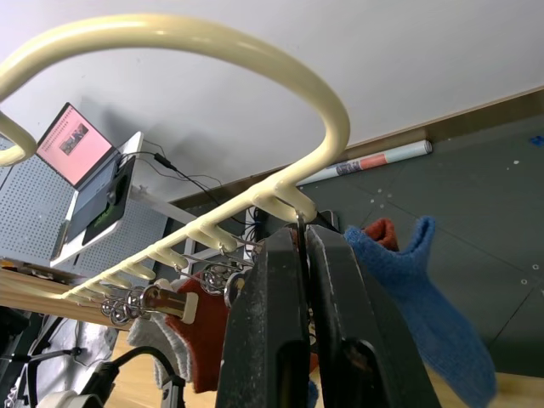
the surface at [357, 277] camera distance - 7 cm
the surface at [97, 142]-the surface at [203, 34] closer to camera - The surface at [203, 34]
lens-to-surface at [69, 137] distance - 120 cm
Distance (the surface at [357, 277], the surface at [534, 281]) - 95 cm
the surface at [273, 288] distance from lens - 7 cm
